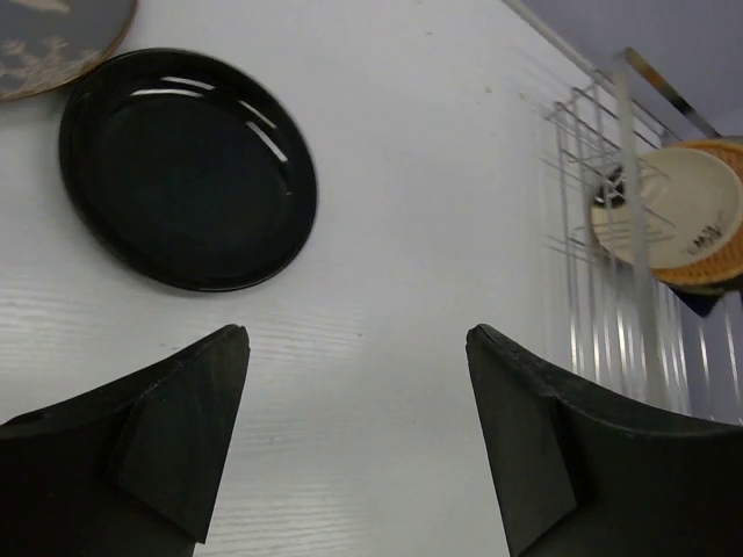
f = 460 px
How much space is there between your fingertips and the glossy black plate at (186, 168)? Distance is 18.9 centimetres.
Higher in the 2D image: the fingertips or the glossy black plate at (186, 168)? In the 2D image, the glossy black plate at (186, 168) appears higher than the fingertips.
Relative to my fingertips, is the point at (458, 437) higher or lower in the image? The point at (458, 437) is lower in the image.
